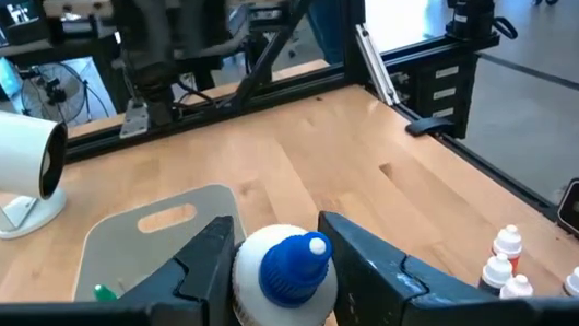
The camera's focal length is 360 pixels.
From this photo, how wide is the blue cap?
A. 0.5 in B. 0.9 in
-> A. 0.5 in
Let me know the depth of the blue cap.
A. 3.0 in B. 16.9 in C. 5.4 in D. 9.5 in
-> A. 3.0 in
